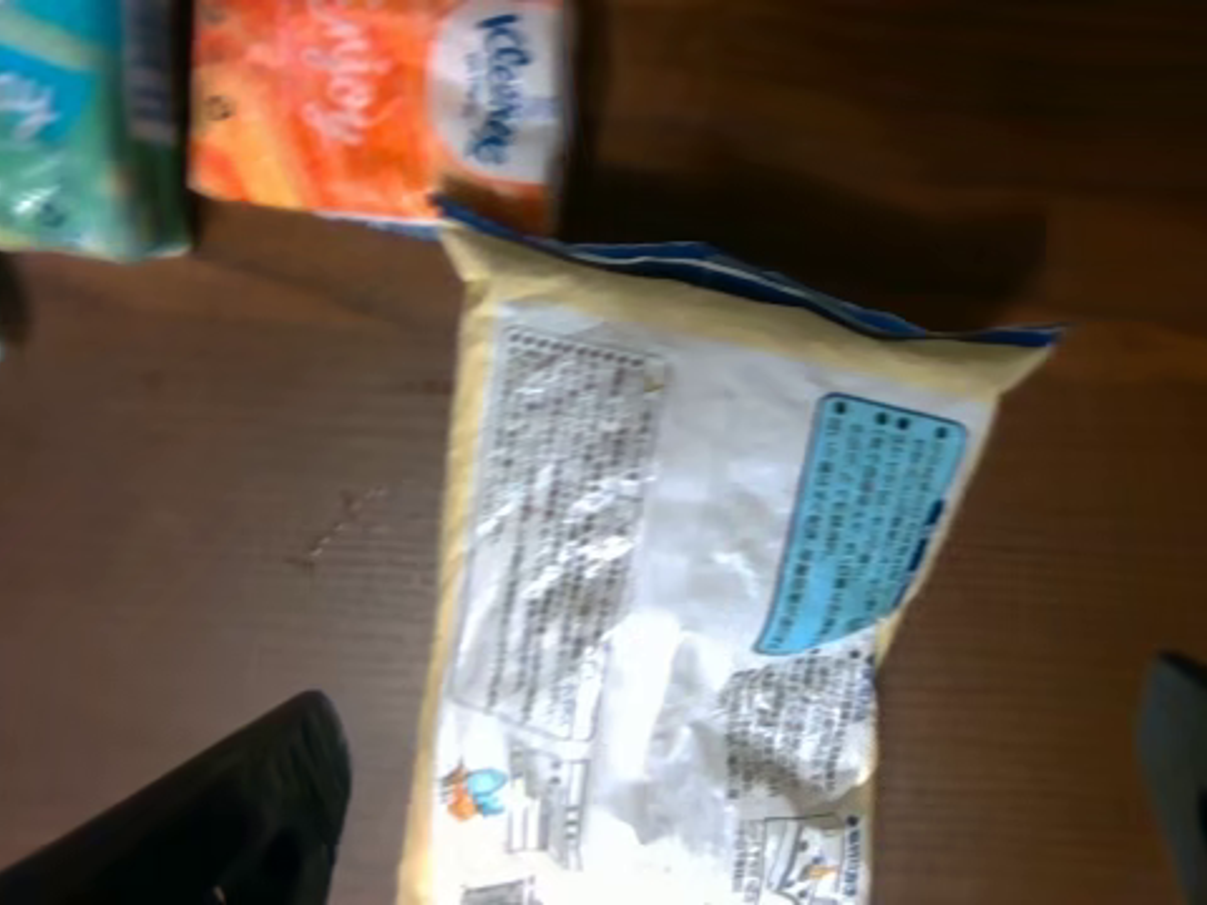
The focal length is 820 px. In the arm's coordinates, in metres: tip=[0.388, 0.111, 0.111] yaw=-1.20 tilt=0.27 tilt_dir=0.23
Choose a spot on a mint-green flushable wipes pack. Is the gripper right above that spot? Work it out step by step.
Mint-green flushable wipes pack: pixel (51, 142)
Where the gripper would land: (704, 558)
Error right in the image ≈ -0.131 m
Error up in the image ≈ 0.085 m
Image right, in the arm's axes = (cos(yaw), sin(yaw)) = (cos(-1.20), sin(-1.20)) = (0.362, -0.932)
Image up, in the arm's axes = (-sin(yaw), cos(yaw)) = (0.932, 0.362)
Move = error right · image right + error up · image up = -0.131 · (0.362, -0.932) + 0.085 · (0.932, 0.362) = (0.032, 0.153) m
Target = tip + move = (0.388, 0.111) + (0.032, 0.153) = (0.420, 0.264) m
Length of the move = √(0.032² + 0.153²) = 0.156 m
Lined up (within 0.02 m)? 0.156 ≥ 0.02, so no
